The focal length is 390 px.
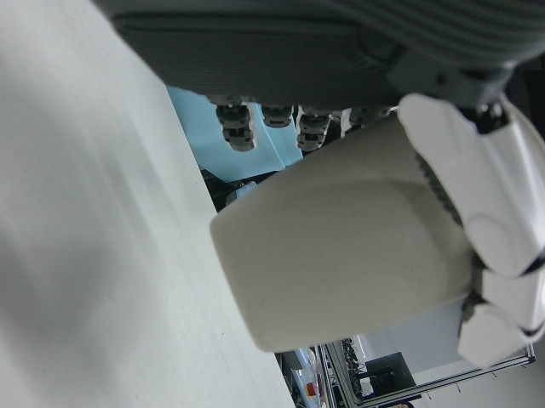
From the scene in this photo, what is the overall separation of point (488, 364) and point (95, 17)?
13.03 inches

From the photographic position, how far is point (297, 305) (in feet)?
0.393

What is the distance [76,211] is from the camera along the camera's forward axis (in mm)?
199

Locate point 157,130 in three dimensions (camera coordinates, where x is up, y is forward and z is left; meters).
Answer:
(0.065, 0.353, 0.104)

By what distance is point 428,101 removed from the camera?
7.6cm

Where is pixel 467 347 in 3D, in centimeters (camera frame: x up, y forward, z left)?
(-4.0, 10.9, -5.4)

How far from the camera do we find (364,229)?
0.111 m

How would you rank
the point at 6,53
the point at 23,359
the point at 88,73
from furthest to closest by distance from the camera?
the point at 88,73 → the point at 6,53 → the point at 23,359

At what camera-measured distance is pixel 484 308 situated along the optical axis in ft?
0.315

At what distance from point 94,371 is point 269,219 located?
117 millimetres

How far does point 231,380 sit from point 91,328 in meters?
0.180

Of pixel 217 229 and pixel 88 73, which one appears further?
pixel 88 73

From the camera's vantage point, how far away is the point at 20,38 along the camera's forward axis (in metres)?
0.199

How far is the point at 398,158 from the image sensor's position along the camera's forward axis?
0.362 feet

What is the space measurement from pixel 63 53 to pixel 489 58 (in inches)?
9.71

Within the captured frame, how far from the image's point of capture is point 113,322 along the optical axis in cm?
19.9

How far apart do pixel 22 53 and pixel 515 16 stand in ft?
0.720

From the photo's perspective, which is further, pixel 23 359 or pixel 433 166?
pixel 23 359

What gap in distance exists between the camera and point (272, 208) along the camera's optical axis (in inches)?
4.73

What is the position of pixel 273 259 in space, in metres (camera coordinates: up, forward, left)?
(-0.018, 0.120, 0.000)

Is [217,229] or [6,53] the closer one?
[217,229]

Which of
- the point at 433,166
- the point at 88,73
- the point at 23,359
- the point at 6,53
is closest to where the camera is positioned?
the point at 433,166

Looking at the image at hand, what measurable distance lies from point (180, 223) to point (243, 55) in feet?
0.880
